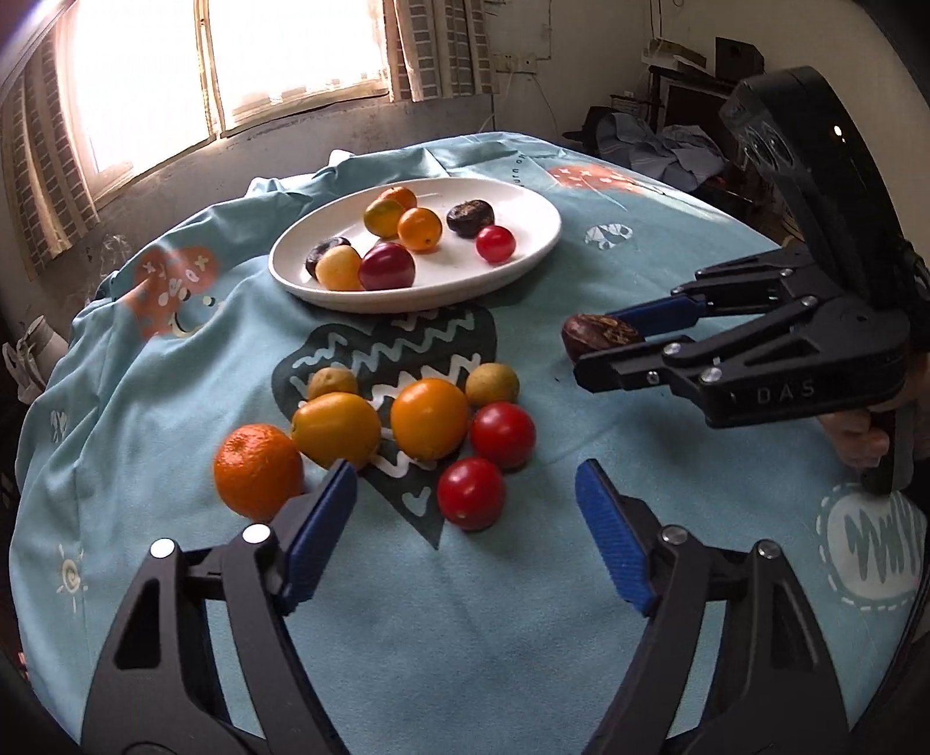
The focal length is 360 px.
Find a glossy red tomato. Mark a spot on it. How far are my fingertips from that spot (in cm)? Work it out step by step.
Where the fingertips would meet: at (464, 461), depth ≈ 13.1 cm
Glossy red tomato: at (469, 491), depth ≈ 13.1 cm
Ahead = object depth - fingertip depth = 13.1 - 13.1 = 0.0 cm
Right of the fingertips ≈ 0.2 cm
Down from the fingertips ≈ 1.2 cm
Straight-line distance = √(ahead² + right² + down²) = √(0.0² + 0.2² + 1.2²) = 1.2 cm
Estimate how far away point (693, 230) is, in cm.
30.8
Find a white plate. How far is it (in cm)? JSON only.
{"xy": [440, 271], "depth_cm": 27.2}
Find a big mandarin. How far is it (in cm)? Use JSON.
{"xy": [256, 465], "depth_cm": 12.8}
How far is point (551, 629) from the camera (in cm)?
10.7
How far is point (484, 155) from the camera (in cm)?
46.2
